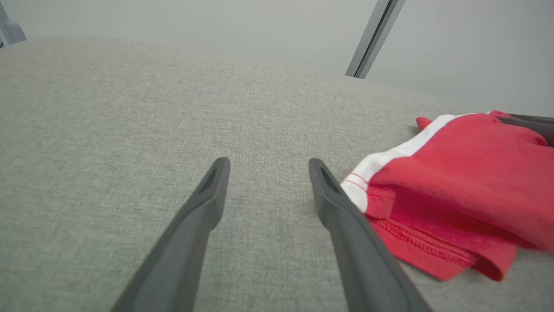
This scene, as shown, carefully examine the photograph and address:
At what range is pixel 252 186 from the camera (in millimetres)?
139

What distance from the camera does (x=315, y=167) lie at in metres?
0.096

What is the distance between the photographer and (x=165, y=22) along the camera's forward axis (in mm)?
538

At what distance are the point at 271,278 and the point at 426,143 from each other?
0.167 metres

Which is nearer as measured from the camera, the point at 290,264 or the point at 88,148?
the point at 290,264

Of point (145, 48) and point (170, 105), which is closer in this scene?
point (170, 105)

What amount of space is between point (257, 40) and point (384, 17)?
0.339 meters

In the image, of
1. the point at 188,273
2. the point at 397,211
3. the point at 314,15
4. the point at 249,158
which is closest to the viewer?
the point at 188,273

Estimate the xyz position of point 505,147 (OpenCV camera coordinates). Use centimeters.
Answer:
(18.4, -0.1, 16.2)

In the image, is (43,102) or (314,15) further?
(314,15)

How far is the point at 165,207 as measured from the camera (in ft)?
0.391

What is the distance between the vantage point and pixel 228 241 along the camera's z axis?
11.3 centimetres

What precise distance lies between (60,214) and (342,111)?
237 mm

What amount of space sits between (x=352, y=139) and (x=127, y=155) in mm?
179

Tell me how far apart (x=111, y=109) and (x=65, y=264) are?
12.0 centimetres

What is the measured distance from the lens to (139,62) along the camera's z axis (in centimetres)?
23.8

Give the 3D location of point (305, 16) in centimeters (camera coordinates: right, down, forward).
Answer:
(7.1, -33.5, 53.1)

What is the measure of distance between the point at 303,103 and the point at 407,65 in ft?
1.828

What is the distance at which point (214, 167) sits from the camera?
0.095 meters

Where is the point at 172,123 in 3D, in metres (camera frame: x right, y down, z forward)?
(-0.084, -0.020, 0.168)

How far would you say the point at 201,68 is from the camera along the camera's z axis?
0.252 meters

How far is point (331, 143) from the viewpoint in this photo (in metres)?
0.186

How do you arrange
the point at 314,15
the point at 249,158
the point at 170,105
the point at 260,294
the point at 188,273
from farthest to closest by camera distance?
the point at 314,15 → the point at 170,105 → the point at 249,158 → the point at 260,294 → the point at 188,273
